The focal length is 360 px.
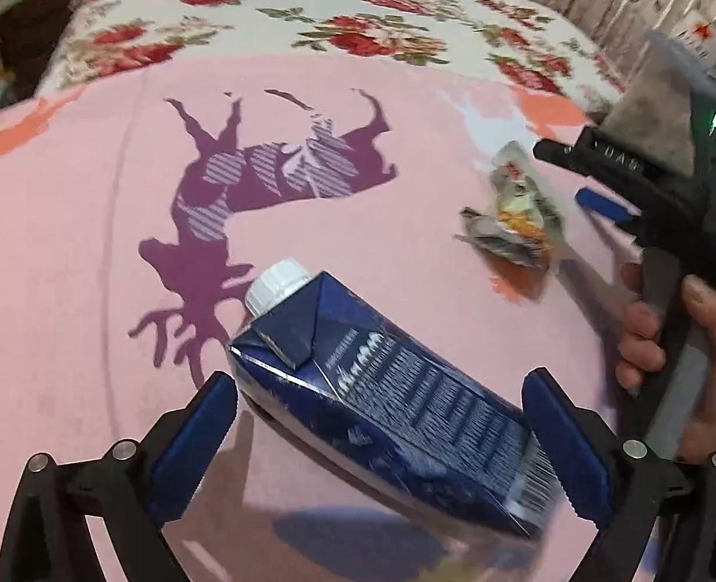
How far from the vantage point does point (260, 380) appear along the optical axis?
0.346 feet

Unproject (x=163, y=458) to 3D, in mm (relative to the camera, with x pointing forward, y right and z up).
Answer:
(69, -47, -40)

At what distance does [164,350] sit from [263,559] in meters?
0.100

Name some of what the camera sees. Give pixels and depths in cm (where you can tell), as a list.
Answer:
- crumpled snack wrapper [514,219]: 20.3 cm
- dark blue drink carton [392,406]: 10.7 cm
- pink bedspread [71,266]

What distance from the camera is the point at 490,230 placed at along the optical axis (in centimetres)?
20.4

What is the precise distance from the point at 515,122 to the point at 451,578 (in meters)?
0.389

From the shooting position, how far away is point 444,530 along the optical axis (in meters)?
0.131

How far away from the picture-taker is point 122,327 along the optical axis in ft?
0.467

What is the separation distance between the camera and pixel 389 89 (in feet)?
0.951

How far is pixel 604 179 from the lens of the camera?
0.536 feet

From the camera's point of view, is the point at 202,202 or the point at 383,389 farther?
the point at 202,202

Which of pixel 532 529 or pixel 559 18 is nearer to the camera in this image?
pixel 532 529

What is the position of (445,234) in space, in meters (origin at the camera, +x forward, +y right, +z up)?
(0.212, 0.053, 0.035)

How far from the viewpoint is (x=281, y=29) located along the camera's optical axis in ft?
1.432

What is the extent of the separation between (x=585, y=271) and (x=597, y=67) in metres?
0.987

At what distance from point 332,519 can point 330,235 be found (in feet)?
0.464

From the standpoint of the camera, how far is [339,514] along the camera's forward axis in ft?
0.420

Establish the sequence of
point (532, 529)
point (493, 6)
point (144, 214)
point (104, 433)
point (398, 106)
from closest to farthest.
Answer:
point (532, 529) → point (104, 433) → point (144, 214) → point (398, 106) → point (493, 6)
